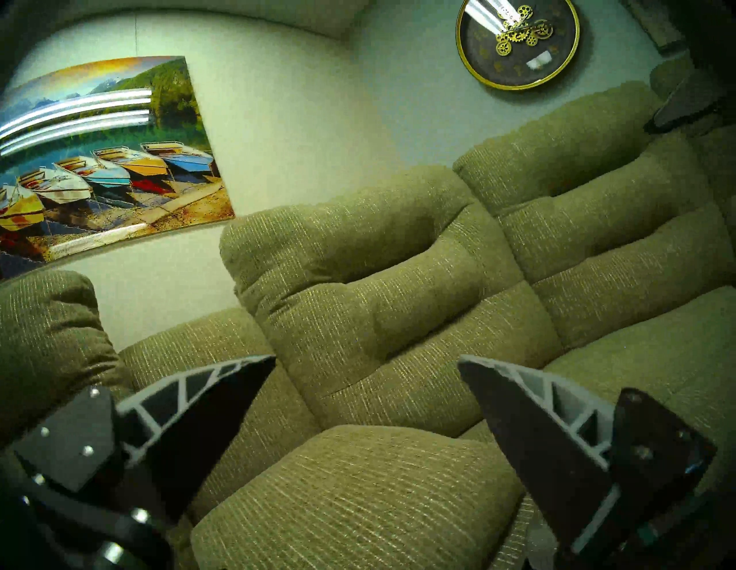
What depth does the camera see pixel (464, 165) at? Approx. 87.3 cm
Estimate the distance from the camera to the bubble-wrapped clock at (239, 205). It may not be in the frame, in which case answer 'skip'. skip
